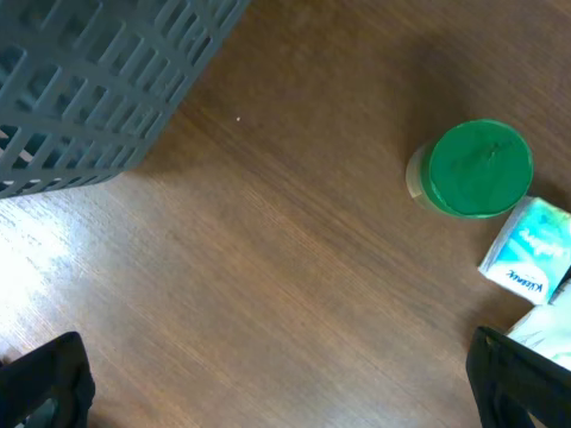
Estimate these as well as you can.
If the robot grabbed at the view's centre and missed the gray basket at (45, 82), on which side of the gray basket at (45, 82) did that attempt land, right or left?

right

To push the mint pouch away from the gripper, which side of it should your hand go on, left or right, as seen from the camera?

left

